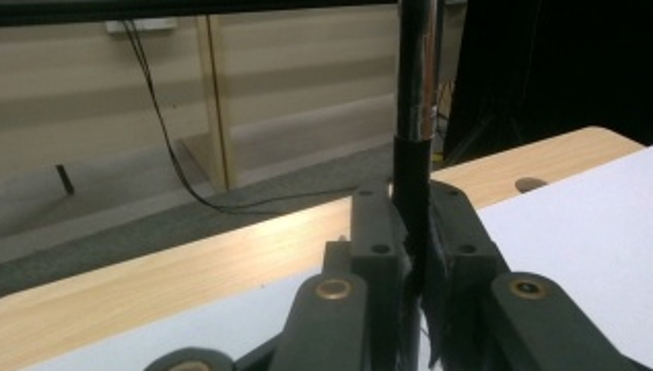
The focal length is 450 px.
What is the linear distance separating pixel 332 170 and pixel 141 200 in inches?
27.10

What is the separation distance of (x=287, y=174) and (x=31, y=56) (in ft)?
2.811

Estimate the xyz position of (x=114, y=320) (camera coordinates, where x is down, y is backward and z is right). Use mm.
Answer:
(103, -353, -161)

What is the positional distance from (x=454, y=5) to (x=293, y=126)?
0.844 m

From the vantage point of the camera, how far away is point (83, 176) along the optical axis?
1.674 m

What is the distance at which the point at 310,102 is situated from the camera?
1602 mm

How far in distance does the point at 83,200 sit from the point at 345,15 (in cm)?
107.3

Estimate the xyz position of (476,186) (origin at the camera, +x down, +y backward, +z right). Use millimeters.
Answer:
(1, -518, 179)

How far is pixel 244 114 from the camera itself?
58.91 inches

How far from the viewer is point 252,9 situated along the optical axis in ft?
3.055

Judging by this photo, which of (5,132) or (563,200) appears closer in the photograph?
(563,200)

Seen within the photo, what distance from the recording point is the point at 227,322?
324mm

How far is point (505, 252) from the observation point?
0.390 m

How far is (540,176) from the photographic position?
540 mm

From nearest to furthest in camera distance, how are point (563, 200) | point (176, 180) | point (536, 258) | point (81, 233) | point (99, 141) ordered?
point (536, 258) → point (563, 200) → point (99, 141) → point (81, 233) → point (176, 180)

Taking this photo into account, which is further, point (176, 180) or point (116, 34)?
point (176, 180)

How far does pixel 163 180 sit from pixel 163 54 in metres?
0.557

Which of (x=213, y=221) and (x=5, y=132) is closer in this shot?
(x=5, y=132)

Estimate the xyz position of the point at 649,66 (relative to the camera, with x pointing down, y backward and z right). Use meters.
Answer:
(-0.292, -1.033, 0.796)

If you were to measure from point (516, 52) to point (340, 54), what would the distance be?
58.3 centimetres

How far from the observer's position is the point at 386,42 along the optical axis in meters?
1.634

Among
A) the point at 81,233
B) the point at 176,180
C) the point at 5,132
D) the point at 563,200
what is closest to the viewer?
the point at 563,200

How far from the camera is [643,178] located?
0.505 metres
